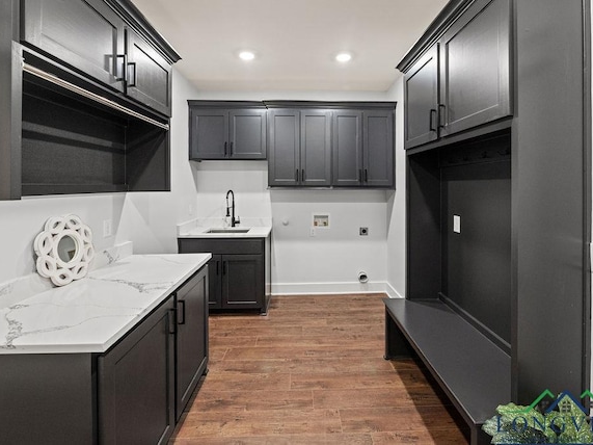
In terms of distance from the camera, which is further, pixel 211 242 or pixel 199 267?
pixel 211 242

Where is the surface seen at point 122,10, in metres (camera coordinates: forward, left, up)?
(1.94, 0.90, 1.09)

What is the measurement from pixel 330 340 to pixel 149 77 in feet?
8.36

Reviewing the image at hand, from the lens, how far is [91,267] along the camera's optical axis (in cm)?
231

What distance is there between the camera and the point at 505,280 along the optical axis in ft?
6.86

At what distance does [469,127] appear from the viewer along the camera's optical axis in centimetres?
179

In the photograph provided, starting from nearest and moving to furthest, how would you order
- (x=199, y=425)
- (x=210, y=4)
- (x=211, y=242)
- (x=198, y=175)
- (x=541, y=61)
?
(x=541, y=61) → (x=199, y=425) → (x=210, y=4) → (x=211, y=242) → (x=198, y=175)

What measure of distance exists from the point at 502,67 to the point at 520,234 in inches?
27.2

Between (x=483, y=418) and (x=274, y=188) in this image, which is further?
(x=274, y=188)

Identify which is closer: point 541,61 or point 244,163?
point 541,61

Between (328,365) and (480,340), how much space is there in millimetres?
1159

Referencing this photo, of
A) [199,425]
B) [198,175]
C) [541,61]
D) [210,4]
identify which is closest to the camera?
[541,61]

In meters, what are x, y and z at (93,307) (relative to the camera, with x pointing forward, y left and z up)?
(1.62, 0.87, -0.36)

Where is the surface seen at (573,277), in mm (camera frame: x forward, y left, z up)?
(1486, -1130, -222)

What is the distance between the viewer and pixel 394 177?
4457mm

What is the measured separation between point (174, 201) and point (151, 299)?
2.33m

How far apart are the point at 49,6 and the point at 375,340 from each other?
3.16 m

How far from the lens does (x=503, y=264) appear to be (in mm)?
2112

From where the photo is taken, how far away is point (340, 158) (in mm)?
4465

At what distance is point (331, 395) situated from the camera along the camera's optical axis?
2462 mm

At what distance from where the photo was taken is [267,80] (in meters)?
4.25

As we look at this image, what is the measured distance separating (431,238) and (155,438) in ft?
7.45

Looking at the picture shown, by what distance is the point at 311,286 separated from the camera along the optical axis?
16.1 ft
